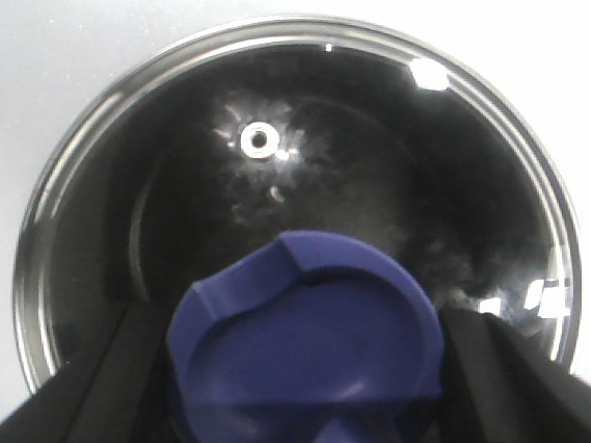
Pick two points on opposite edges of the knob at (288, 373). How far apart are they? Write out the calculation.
Actual span ≈ 5.4 cm
Opposite edges: (185, 439), (422, 290)
Apparent span = sqrt((422 - 185)^2 + (439 - 290)^2) = 280 px
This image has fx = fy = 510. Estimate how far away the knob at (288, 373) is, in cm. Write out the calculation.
Depth = focal length * actual span / apparent span = 510 * 5.4 / 280 = 9.8 cm
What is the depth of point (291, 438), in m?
0.101
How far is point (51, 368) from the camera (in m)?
0.162
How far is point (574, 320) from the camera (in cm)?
16.4
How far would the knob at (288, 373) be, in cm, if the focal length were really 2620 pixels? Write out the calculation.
Depth = focal length * actual span / apparent span = 2620 * 5.4 / 280 = 50.5 cm
